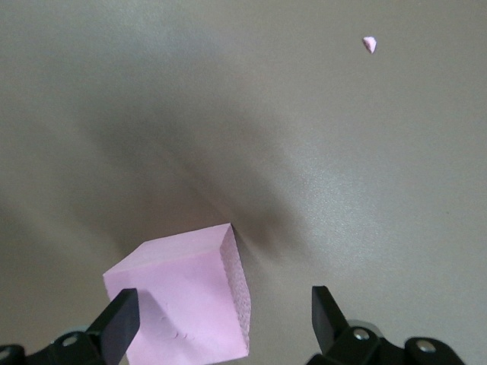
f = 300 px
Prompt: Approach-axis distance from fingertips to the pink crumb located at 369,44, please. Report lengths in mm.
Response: About 42 mm.

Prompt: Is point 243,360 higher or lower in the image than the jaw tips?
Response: In the image, point 243,360 appears lower than the jaw tips.

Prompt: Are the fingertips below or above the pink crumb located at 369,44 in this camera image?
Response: The fingertips appear below the pink crumb located at 369,44 in the camera image.

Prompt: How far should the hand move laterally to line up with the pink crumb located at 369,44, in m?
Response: Around 0.092 m to the right.

